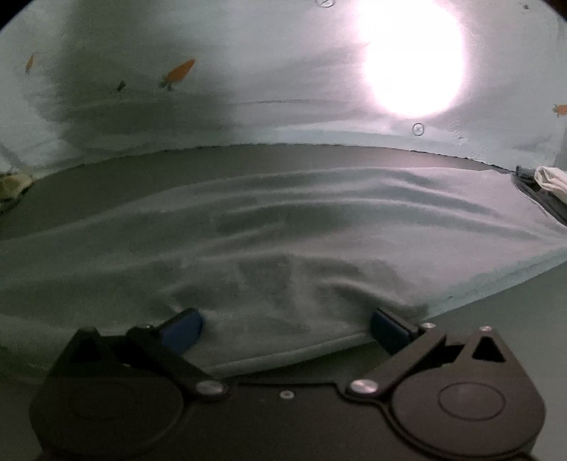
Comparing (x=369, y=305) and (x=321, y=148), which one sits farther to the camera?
(x=321, y=148)

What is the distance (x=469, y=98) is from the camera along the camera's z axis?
1.154 feet

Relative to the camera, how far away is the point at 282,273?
6.30 inches

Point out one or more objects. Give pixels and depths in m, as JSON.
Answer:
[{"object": "white carrot-print sheet", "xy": [177, 71], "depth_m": 0.332}]

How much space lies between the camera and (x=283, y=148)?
16.08 inches

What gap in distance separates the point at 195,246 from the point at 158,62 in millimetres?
366

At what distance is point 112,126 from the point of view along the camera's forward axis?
0.39 metres

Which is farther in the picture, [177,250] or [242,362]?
[177,250]

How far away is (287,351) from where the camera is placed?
12.5 cm

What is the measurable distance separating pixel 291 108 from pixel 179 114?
0.629 feet

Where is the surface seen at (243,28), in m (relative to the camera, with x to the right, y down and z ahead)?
(-0.069, -0.327, 0.292)

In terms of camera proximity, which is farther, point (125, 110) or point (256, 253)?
point (125, 110)

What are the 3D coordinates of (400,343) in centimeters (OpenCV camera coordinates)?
(4.5, 4.0, 9.4)

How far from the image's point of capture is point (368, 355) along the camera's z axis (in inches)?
5.22

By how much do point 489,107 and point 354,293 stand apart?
516mm

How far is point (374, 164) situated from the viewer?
370mm

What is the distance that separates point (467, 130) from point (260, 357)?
21.18 inches

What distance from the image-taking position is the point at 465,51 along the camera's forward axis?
0.29 m
